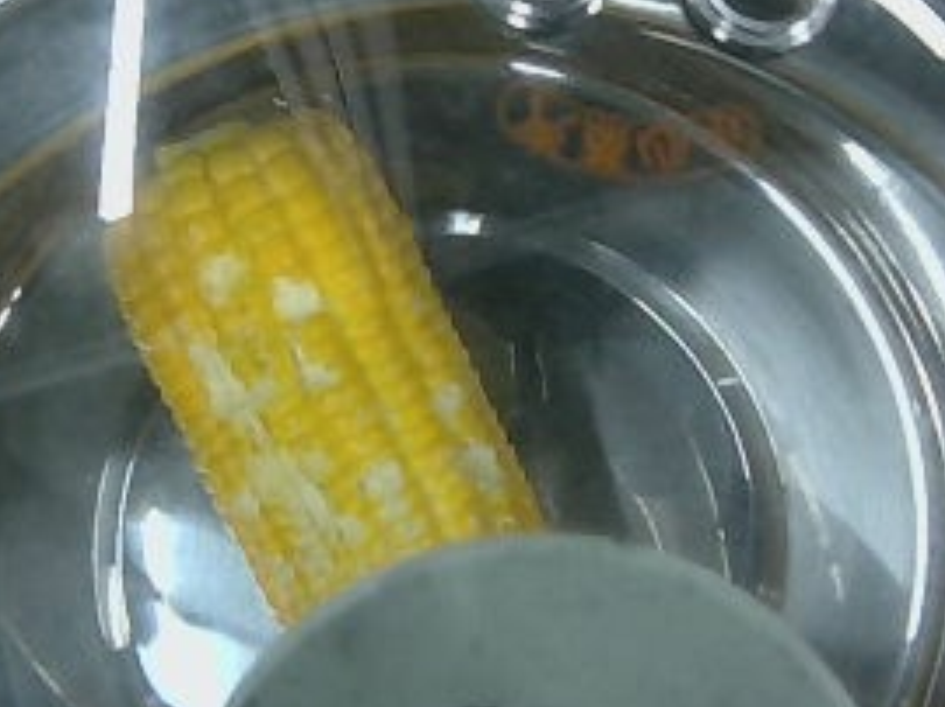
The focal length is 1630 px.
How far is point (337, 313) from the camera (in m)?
0.255
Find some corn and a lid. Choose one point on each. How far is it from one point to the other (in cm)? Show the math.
Corn: pixel (278, 295), depth ≈ 25.3 cm
Lid: pixel (929, 110), depth ≈ 21.7 cm
Offset in the image plane ≈ 9.3 cm
Depth offset = 25.3 - 21.7 = 3.6 cm
Straight-line distance = √(offset in the image plane² + depth offset²) = √(9.3² + 3.6²) = 10.0 cm
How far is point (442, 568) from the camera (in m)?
0.150
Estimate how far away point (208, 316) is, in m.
0.255
